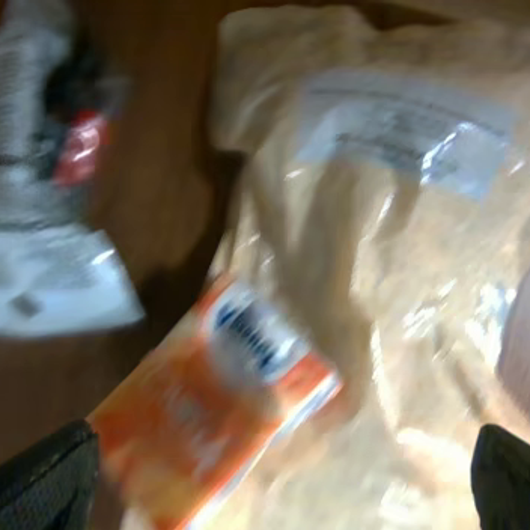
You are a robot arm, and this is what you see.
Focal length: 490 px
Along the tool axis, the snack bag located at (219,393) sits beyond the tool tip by 4.8 cm.
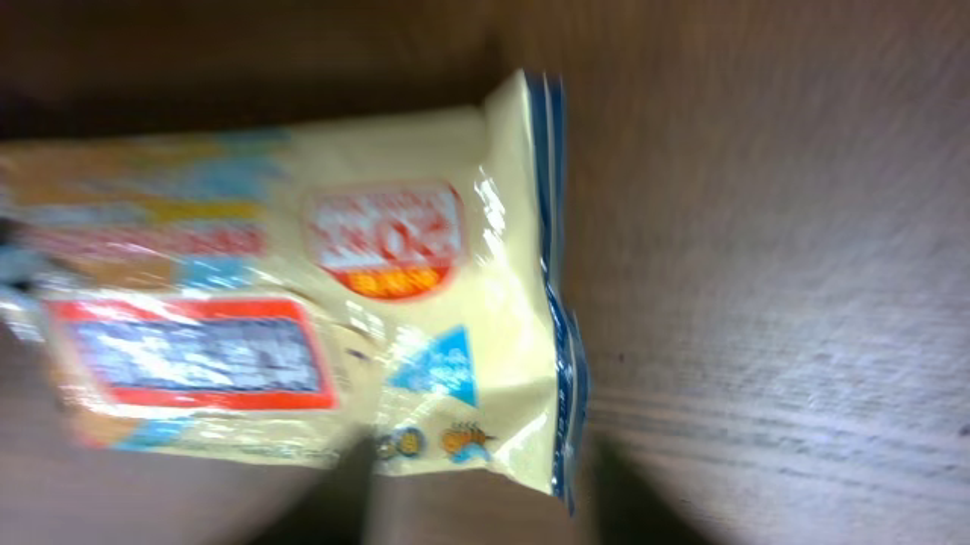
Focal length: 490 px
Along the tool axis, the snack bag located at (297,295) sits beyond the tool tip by 4.2 cm.
